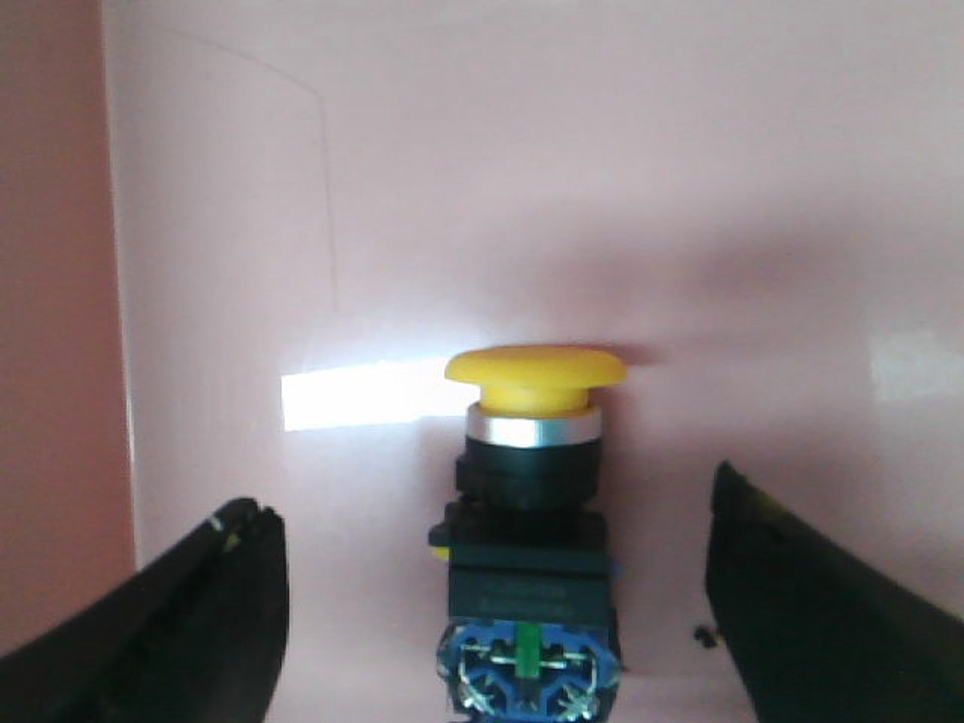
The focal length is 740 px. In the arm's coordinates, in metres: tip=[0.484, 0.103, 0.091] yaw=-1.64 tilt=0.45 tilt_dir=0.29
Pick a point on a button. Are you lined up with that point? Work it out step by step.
Button: pixel (527, 527)
Going straight down, the gripper lands at: (524, 509)
Gap right in the picture: about 0.000 m
Gap up in the picture: about -0.004 m
Picture right, in the arm's axes = (cos(yaw), sin(yaw)) = (cos(-1.64), sin(-1.64)) = (-0.069, -0.998)
Picture up, in the arm's axes = (-sin(yaw), cos(yaw)) = (0.998, -0.069)
Move = gap right * picture right + gap up * picture up = 0.000 * (-0.069, -0.998) + (-0.004) * (0.998, -0.069) = (-0.004, 0.000) m
Target = tip + move = (0.484, 0.103) + (-0.004, 0.000) = (0.480, 0.103) m
Distance to move = sqrt((-0.004)^2 + 0.000^2) = 0.004 m
Lined up (within 0.02 m)? 0.004 < 0.02, so yes
